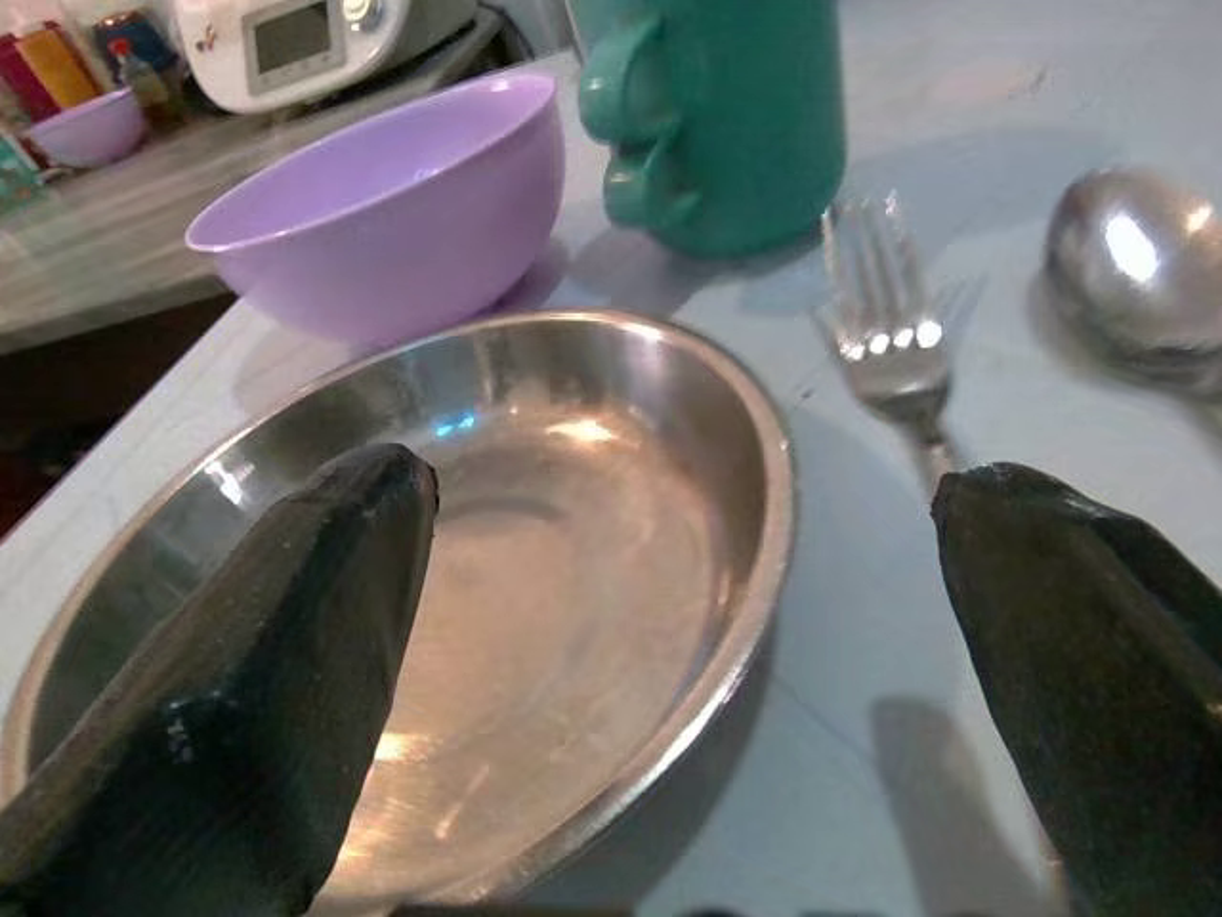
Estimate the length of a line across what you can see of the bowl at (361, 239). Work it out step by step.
Real size ≈ 11.6 cm
Edge pixels: (233, 289), (562, 163)
Size in the image = √((562 - 233)² + (289 - 163)²) = 352 px
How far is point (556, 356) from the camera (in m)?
0.204
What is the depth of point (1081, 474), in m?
0.150
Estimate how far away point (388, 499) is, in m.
0.084
